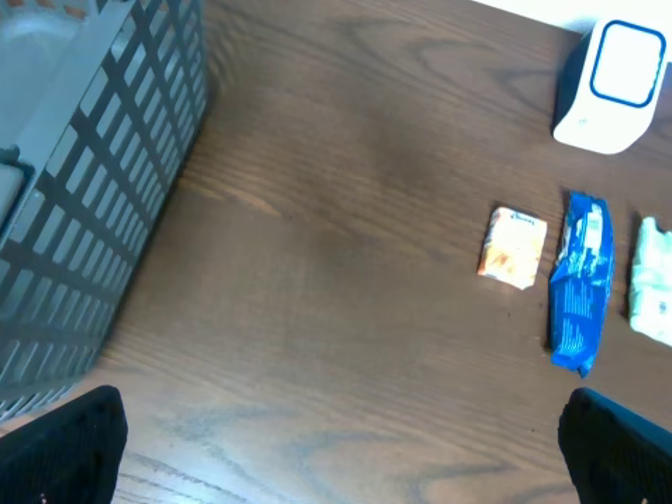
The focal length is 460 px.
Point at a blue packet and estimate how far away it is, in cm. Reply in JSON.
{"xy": [585, 263], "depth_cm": 47.2}
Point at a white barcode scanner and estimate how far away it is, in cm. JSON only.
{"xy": [610, 79], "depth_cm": 48.3}
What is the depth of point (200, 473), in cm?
41.0
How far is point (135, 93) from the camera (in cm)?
28.3
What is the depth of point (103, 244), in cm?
31.5
